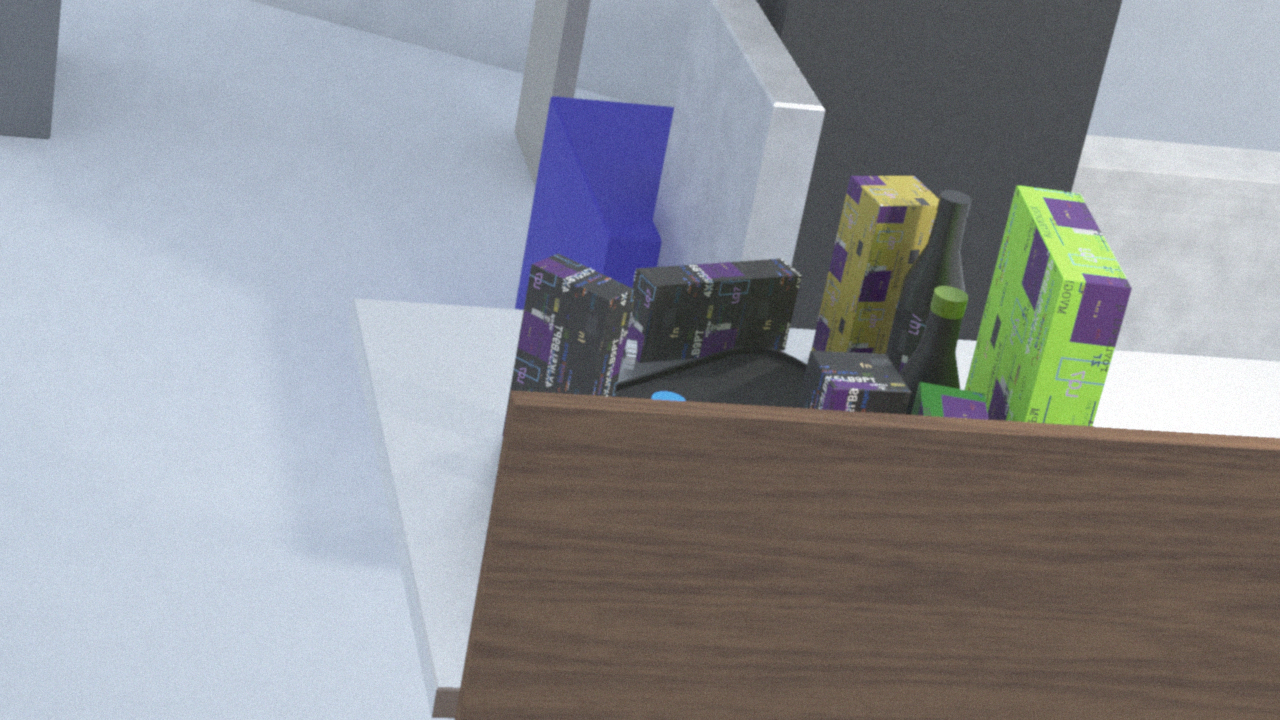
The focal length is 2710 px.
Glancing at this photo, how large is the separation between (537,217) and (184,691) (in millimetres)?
1288

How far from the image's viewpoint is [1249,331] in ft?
15.066

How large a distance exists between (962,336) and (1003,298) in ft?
5.692

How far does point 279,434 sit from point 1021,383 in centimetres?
198.9

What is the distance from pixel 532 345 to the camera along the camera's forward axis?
2424 millimetres

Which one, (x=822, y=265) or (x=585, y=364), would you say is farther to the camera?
(x=822, y=265)

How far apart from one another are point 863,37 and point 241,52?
6.436ft

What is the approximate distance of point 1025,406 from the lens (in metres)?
2.339

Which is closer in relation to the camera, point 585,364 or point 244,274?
point 585,364

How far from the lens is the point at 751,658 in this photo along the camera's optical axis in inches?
77.47

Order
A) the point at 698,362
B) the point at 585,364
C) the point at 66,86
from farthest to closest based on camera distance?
the point at 66,86, the point at 698,362, the point at 585,364

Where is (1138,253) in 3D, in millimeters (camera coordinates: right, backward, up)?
(824, -4476, 176)

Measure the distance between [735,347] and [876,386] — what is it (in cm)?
44.0

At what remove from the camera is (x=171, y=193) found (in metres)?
4.839

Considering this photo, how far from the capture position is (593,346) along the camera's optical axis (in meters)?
2.383

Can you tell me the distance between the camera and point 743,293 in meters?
2.675

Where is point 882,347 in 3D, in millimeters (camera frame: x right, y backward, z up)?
(240, -2678, 12)

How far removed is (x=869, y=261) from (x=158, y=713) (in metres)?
1.298

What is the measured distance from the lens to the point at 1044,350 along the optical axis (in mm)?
2305

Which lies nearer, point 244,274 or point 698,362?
point 698,362

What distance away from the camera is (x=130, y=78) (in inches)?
207.63

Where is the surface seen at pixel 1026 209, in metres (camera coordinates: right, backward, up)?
(0.343, -2.406, 0.134)

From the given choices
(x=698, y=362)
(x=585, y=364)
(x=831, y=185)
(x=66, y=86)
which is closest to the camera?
(x=585, y=364)
